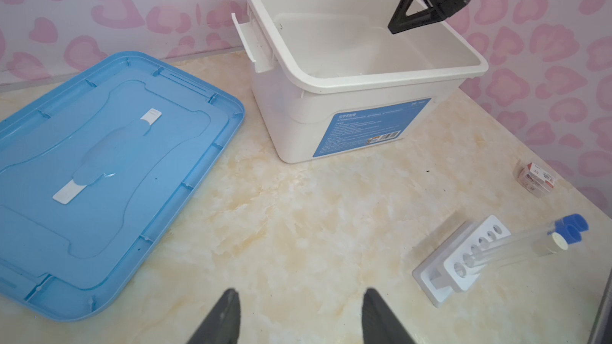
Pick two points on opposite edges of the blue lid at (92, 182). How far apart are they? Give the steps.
Actual size ≈ 25.1 cm
Opposite edges: (5, 119), (162, 233)
Size in pixels = √((162 - 5)² + (233 - 119)²) = 194 px
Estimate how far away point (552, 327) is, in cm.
35.9
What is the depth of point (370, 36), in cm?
52.3
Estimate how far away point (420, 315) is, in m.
0.325
